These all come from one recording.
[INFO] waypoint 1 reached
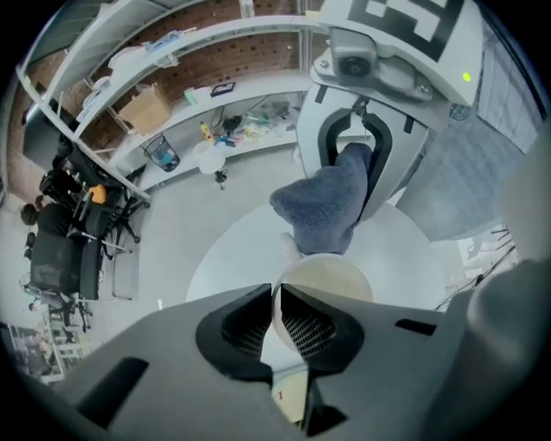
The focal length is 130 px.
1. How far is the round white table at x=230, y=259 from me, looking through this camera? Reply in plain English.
That's 0.182 meters.
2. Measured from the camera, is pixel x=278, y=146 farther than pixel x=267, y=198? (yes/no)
yes
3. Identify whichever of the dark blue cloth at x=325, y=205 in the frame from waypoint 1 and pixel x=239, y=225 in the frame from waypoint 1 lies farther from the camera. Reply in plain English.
That would be pixel x=239, y=225 in the frame from waypoint 1.
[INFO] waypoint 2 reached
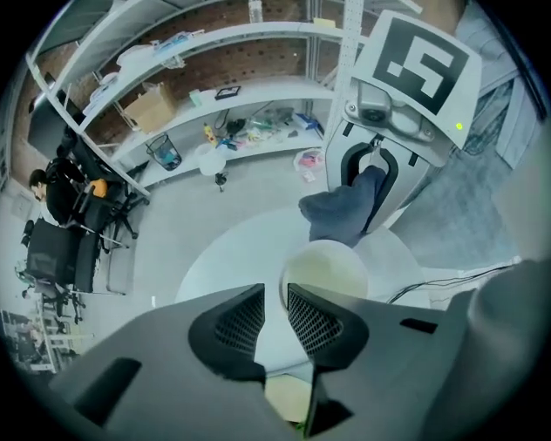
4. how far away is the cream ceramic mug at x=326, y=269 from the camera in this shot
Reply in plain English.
Its depth is about 0.117 meters.
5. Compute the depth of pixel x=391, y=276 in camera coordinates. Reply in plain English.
It's 0.168 meters away.
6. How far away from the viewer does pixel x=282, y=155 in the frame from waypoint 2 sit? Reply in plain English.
1.226 meters.
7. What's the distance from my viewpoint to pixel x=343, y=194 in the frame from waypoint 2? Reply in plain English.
Roughly 0.109 meters from the viewpoint.
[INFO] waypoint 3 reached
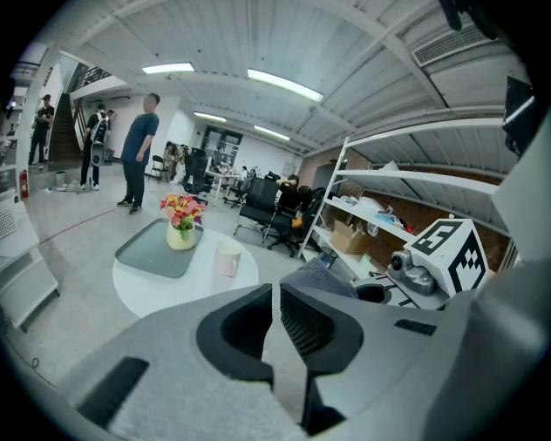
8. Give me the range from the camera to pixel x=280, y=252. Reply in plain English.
I'd say 1.981 meters.
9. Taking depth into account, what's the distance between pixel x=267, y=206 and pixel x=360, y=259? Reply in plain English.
I get 1.517 meters.
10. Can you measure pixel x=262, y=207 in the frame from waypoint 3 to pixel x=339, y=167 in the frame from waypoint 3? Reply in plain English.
About 1.299 meters, straight-line.
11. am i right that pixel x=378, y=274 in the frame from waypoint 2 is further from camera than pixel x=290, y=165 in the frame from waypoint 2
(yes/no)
no
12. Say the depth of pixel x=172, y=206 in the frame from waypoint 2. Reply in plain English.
About 1.044 meters from the camera.
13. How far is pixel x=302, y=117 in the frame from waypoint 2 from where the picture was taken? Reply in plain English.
1.049 meters from the camera.
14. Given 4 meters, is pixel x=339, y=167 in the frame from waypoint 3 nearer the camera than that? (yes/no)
yes
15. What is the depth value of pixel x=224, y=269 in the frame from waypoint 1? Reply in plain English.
Close to 0.177 meters.
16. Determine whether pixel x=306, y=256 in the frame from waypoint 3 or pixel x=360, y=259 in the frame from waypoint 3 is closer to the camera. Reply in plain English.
It looks like pixel x=360, y=259 in the frame from waypoint 3 is nearer.
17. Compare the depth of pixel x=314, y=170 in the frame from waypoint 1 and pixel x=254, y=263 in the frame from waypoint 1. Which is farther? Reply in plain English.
Pixel x=254, y=263 in the frame from waypoint 1, by depth.
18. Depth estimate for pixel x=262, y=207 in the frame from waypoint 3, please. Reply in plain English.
Approximately 2.163 meters.
